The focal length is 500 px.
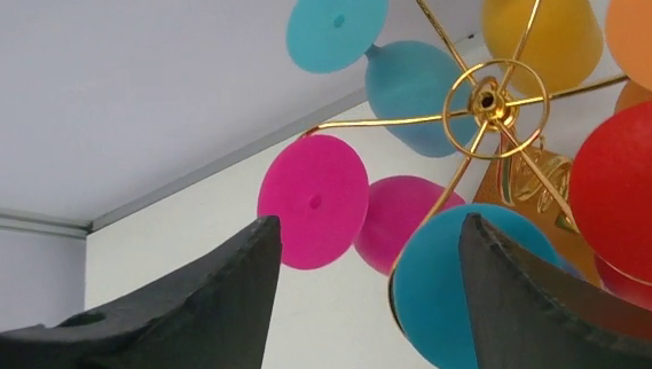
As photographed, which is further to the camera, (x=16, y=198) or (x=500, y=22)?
(x=16, y=198)

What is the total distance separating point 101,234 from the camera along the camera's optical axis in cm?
98.7

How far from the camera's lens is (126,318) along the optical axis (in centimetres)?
7.8

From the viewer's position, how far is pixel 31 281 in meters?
0.933

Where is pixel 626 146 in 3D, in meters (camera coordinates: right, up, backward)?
(0.124, 0.016, -0.192)

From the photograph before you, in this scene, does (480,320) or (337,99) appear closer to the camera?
(480,320)

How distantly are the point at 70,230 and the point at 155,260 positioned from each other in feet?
0.793

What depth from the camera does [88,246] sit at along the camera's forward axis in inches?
39.24

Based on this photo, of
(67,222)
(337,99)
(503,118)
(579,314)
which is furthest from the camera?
(67,222)

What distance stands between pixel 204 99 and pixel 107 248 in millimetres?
424

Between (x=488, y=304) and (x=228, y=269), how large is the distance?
5.7cm

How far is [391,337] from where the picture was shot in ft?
1.977

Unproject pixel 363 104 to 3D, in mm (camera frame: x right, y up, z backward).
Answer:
(56, 116, -714)

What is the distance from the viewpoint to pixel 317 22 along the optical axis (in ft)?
1.037

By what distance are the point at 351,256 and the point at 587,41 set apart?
41.0cm

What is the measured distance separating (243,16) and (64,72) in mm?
230

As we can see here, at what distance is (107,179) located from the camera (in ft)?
2.850

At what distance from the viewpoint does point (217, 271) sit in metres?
0.101

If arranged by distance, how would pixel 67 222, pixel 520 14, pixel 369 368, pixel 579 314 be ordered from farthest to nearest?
pixel 67 222, pixel 369 368, pixel 520 14, pixel 579 314

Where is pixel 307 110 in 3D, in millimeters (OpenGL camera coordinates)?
(-26, 113, -759)

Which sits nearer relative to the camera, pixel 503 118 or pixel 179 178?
pixel 503 118

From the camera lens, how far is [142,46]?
59.3 cm

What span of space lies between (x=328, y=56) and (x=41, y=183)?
0.719 meters
